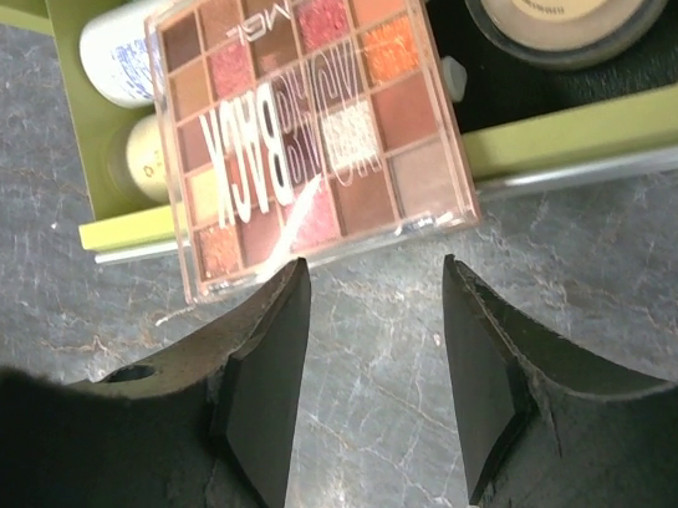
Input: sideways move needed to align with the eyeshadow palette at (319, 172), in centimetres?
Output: left by 1.6 cm
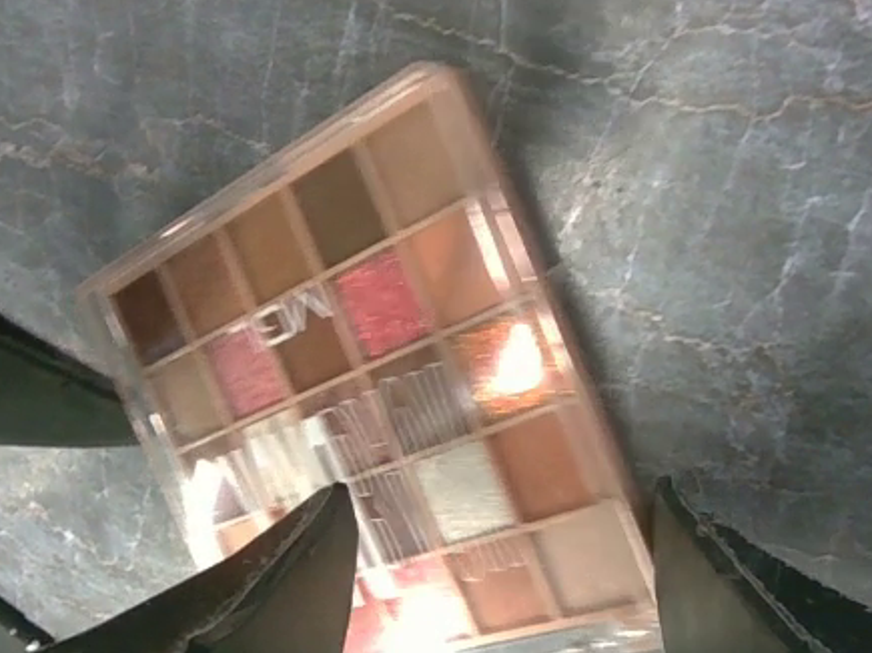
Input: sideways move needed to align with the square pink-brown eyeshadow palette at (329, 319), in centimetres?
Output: left by 3.3 cm
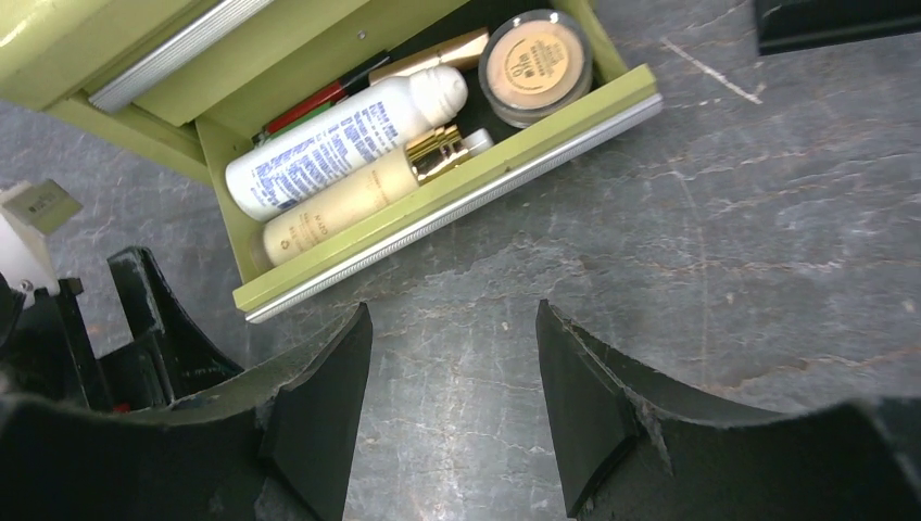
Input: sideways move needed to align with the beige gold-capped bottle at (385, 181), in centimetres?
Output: left by 3.9 cm
